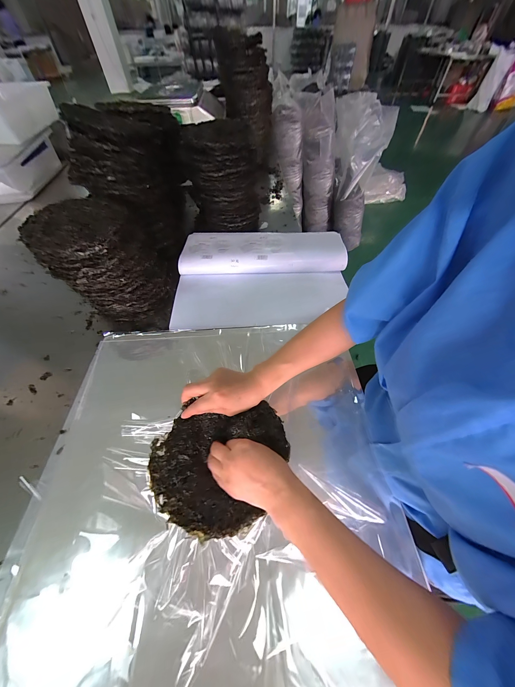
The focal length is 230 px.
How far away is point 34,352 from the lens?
54.2cm

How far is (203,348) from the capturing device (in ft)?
1.729

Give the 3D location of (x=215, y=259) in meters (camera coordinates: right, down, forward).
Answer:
(-0.123, -0.248, 0.685)

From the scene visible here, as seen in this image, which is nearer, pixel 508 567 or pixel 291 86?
pixel 508 567

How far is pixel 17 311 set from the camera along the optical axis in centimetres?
62.6

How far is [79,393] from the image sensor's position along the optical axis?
47.4 cm

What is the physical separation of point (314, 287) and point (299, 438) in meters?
0.415

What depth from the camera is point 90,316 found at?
1.997 ft

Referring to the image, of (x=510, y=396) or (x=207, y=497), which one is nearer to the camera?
(x=510, y=396)

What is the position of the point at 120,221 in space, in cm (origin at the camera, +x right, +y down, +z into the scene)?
(-27.5, -24.5, 47.0)

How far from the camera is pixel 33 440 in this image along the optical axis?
0.419 metres

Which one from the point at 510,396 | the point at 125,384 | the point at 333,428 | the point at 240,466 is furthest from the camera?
the point at 333,428

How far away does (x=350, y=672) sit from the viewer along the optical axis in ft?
0.878

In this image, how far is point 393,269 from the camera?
10.75 inches

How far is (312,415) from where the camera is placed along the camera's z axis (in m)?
0.587

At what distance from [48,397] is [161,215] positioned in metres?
0.546

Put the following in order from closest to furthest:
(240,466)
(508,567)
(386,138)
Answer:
1. (508,567)
2. (240,466)
3. (386,138)

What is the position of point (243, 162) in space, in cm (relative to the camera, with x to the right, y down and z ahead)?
(-4.2, -52.9, 67.9)

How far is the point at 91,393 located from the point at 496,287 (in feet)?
2.013

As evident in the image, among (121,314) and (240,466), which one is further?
(121,314)

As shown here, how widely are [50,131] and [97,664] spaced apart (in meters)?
1.684

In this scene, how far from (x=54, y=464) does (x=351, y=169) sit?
205.8 centimetres

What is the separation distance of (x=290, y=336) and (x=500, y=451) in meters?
0.411
